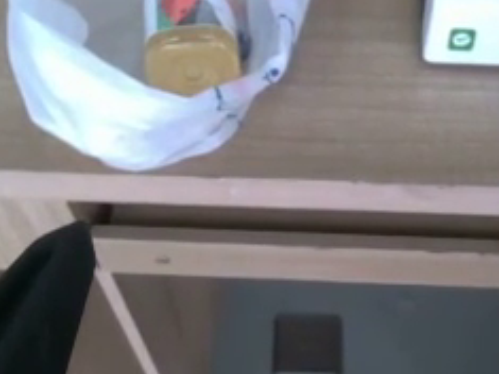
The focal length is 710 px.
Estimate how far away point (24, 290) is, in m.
0.11
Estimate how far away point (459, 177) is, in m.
0.46
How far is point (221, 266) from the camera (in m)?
0.58
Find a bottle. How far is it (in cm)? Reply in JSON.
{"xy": [192, 13], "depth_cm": 45.0}
